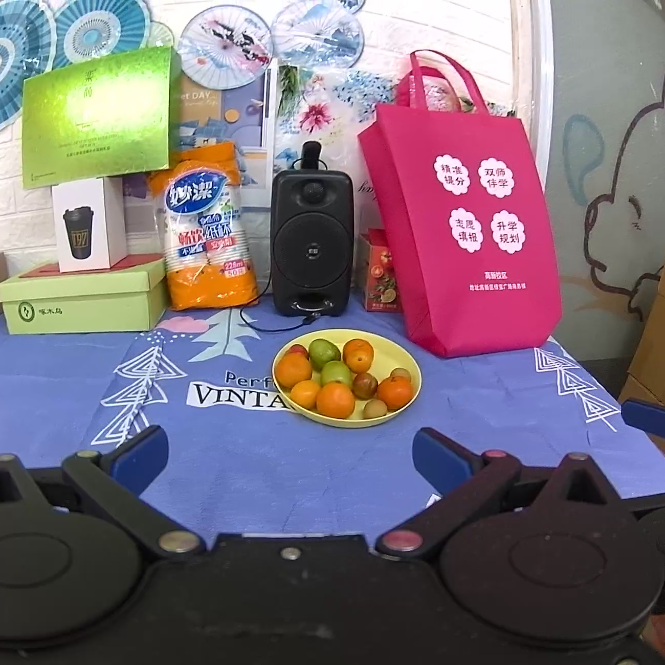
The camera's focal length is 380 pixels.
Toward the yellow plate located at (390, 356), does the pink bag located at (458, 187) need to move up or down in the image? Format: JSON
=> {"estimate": "down"}
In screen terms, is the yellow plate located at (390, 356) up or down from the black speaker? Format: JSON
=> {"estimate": "down"}
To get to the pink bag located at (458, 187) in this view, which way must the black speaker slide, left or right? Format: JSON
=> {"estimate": "right"}
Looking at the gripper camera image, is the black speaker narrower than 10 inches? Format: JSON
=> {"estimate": true}
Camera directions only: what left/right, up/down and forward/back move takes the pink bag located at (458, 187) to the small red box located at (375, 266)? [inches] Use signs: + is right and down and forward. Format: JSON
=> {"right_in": -5.2, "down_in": 4.9, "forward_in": 2.4}
